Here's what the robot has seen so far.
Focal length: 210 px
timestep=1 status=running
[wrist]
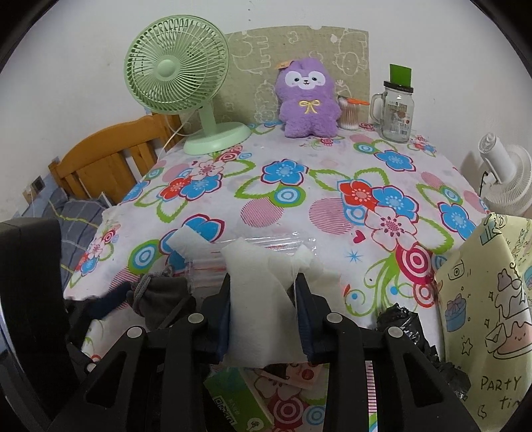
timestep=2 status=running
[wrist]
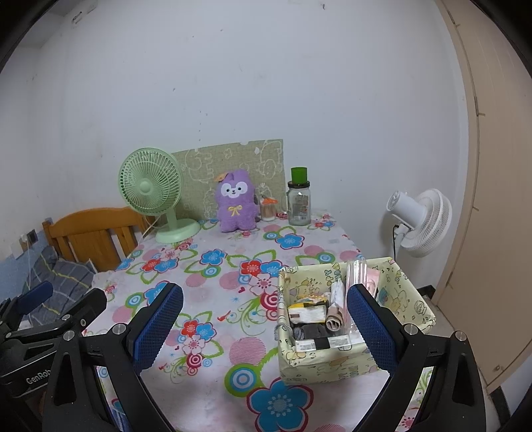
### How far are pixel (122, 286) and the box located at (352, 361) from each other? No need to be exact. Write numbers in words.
five hundred thirty-seven millimetres

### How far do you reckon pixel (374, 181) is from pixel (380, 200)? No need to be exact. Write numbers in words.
ninety-nine millimetres

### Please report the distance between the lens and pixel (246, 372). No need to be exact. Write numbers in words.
two hundred forty-four millimetres

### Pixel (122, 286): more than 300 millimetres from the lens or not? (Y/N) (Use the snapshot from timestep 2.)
Y

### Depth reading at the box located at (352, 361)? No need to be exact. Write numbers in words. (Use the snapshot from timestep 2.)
one hundred seventy-five millimetres

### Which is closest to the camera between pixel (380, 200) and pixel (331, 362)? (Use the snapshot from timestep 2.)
pixel (331, 362)

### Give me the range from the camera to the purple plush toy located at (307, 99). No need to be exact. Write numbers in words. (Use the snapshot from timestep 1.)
three hundred sixty-eight millimetres

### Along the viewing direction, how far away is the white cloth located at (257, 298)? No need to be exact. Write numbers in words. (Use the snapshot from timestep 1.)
eighty-eight millimetres

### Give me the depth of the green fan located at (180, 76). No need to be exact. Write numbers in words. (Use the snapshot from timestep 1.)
two hundred sixty-nine millimetres

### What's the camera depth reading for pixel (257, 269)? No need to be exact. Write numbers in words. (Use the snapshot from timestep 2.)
four hundred eighty-five millimetres

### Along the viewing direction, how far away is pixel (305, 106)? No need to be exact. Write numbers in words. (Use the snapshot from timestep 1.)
three hundred seventy-six millimetres

